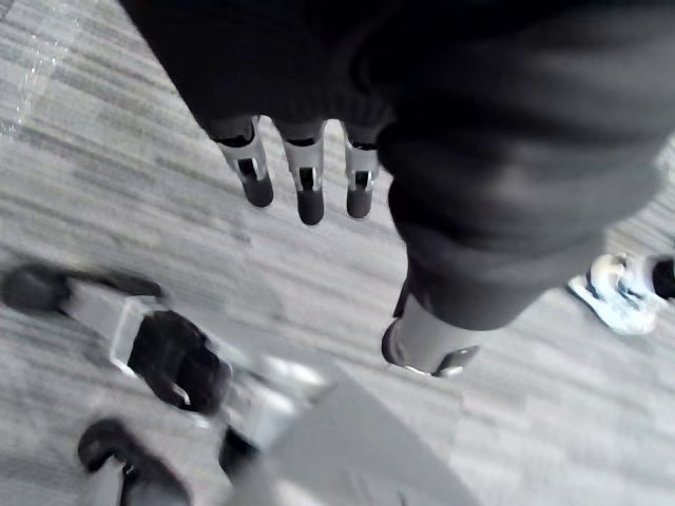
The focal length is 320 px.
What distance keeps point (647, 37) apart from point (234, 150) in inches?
5.14

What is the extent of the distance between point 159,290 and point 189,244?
3.43 inches

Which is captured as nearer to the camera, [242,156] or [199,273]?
[242,156]

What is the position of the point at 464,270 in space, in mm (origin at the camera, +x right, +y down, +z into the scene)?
(28, 1, 76)

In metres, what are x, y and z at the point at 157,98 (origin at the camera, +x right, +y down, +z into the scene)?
(-0.314, -0.276, 0.522)

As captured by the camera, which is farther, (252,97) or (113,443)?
(113,443)

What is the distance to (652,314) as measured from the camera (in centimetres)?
77.8

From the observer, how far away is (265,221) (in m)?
0.555

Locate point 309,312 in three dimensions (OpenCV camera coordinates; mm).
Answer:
(-67, 85, 562)

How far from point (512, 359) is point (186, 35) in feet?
2.495

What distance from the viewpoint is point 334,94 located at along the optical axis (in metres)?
0.073

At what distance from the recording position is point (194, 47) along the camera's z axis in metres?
0.070

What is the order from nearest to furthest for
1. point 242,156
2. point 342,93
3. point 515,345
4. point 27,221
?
point 342,93 → point 242,156 → point 27,221 → point 515,345

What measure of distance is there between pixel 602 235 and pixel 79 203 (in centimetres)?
63.5

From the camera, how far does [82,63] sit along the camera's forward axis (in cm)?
49.4

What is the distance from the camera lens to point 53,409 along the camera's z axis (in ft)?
1.537

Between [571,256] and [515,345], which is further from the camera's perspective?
[515,345]

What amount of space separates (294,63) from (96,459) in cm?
62.3

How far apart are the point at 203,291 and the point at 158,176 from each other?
201mm

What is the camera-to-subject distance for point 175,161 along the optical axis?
525 mm

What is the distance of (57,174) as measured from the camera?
18.91 inches

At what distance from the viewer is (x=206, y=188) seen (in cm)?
53.5

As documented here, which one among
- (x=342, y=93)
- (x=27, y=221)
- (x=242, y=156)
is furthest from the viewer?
(x=27, y=221)
